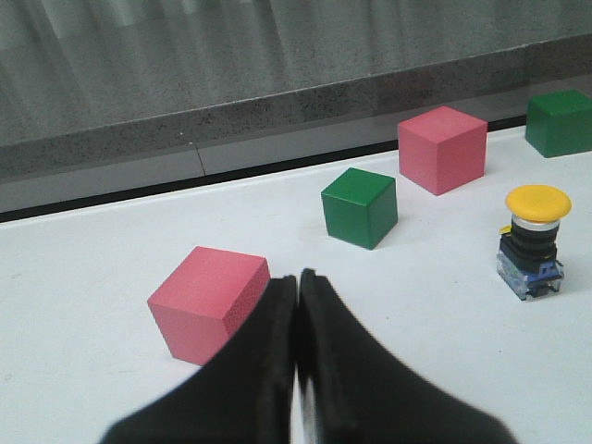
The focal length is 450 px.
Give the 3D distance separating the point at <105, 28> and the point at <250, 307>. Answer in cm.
101.0 cm
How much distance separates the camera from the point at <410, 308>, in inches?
13.5 in
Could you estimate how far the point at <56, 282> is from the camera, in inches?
17.4 in
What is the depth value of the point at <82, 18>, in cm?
107.4 cm
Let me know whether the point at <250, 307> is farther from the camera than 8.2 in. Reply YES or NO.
YES
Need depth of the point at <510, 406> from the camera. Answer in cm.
26.9 cm
